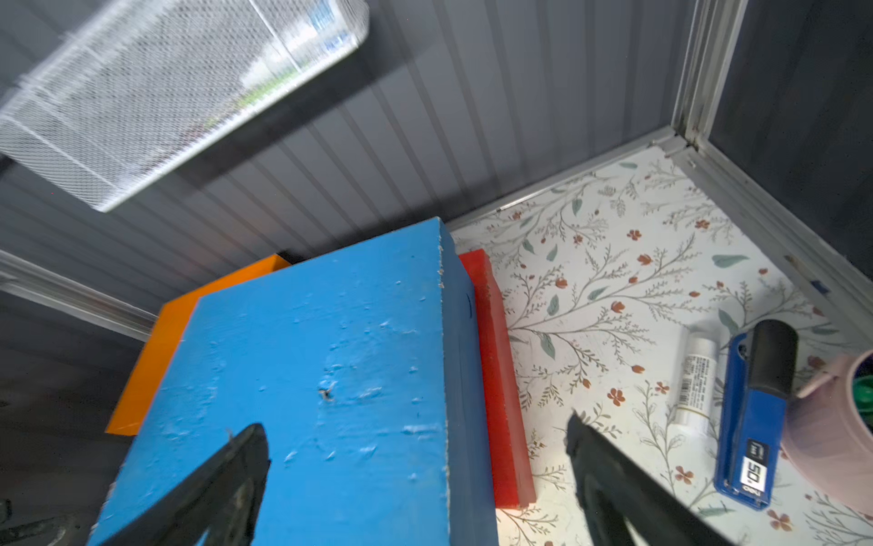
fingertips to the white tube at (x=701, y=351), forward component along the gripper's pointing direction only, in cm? Approx. 18.8 centimeters
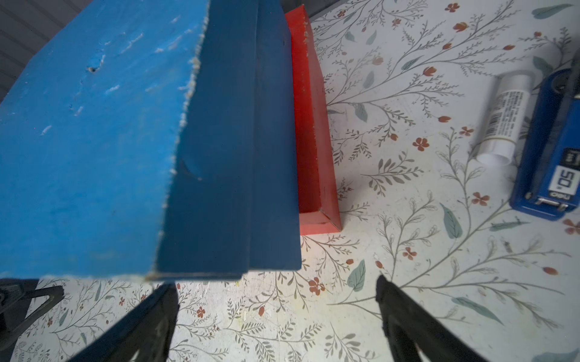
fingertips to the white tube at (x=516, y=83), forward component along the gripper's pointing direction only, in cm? Approx. 16.8 centimeters
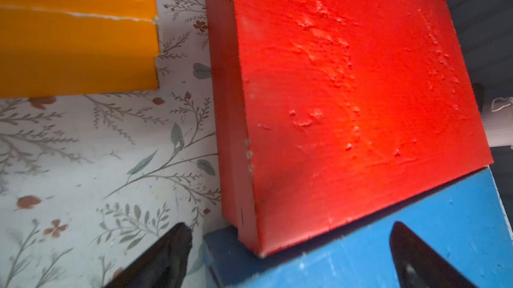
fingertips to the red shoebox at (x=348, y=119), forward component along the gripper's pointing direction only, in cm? Approx. 8.2 centimeters
